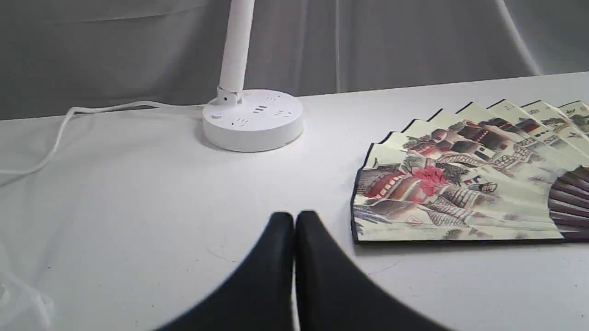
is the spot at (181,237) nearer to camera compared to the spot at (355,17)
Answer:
Yep
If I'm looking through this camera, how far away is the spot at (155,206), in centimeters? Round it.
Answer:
It's about 45 centimetres away.
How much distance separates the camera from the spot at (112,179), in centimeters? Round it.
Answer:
Around 50 centimetres.
